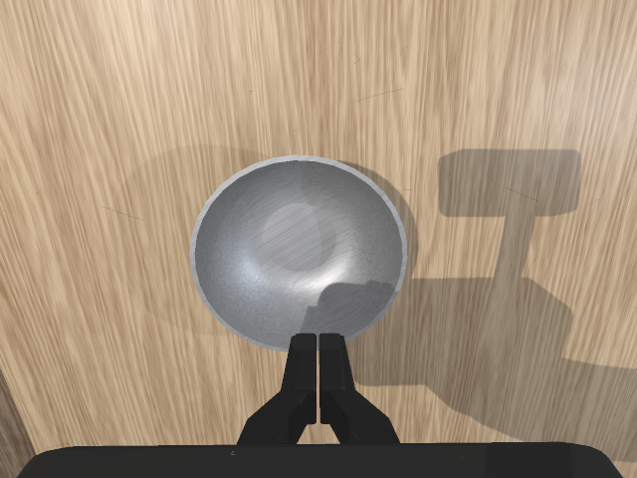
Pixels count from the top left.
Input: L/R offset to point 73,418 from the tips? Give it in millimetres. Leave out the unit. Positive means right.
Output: -207
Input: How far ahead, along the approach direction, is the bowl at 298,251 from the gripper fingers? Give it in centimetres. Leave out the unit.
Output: 13.0
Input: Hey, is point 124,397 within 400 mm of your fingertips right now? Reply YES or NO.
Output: YES
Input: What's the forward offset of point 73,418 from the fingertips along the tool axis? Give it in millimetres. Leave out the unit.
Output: 120
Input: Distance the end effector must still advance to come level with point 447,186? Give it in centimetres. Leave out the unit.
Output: 14.1
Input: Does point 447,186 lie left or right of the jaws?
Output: right
